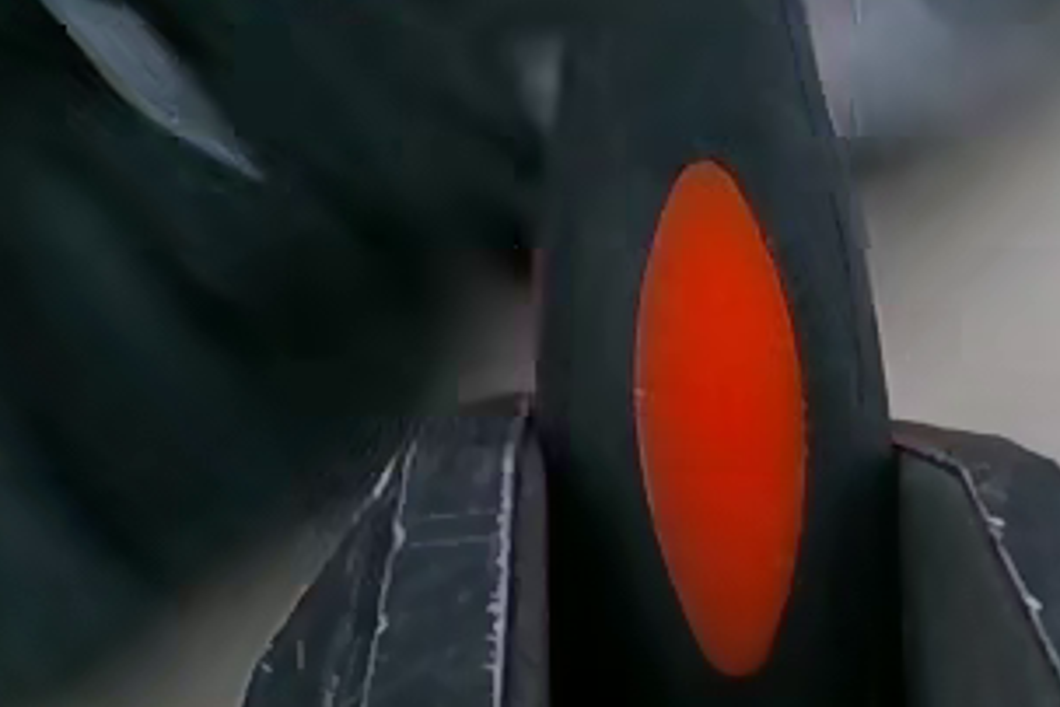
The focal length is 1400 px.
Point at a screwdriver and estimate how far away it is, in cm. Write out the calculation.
Pixel: (708, 365)
Opposite edges: (540, 238), (854, 221)
Span in pixels = sqrt((854 - 540)^2 + (238 - 221)^2) = 314 px
Actual span: about 2.2 cm
Distance from the camera = focal length * actual span / span in pixels = 1400 * 2.2 / 314 = 9.8 cm
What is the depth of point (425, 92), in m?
0.214
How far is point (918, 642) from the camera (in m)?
0.087
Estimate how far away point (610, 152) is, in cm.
9.8
